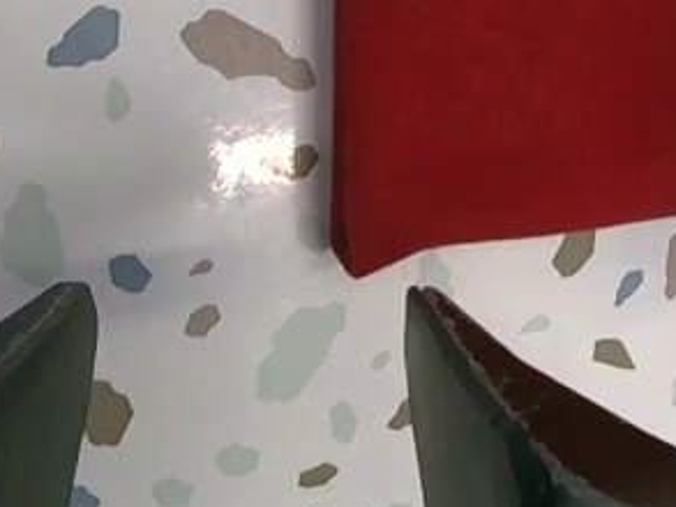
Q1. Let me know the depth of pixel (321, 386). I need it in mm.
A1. Roughly 218 mm.

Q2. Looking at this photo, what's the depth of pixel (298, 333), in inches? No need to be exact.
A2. Roughly 8 in.

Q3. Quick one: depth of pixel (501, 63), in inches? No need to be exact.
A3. Roughly 8 in.

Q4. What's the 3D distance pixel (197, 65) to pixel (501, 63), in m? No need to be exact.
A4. Roughly 0.07 m.

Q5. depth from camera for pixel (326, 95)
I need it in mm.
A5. Roughly 194 mm.

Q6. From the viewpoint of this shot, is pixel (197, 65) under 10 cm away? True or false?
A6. False.

